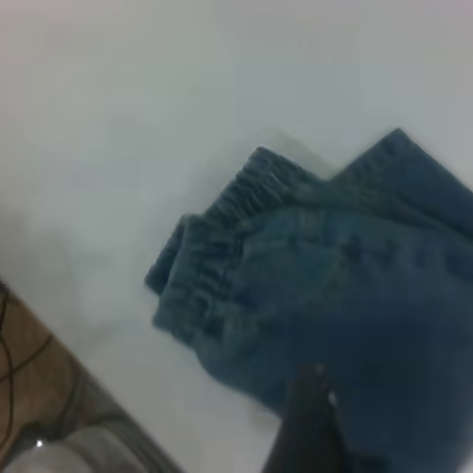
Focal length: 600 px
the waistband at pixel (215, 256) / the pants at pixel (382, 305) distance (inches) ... 5
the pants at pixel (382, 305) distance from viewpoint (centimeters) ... 46
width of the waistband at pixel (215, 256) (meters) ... 0.05
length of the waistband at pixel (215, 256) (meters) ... 0.10
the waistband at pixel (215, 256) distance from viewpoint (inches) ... 19
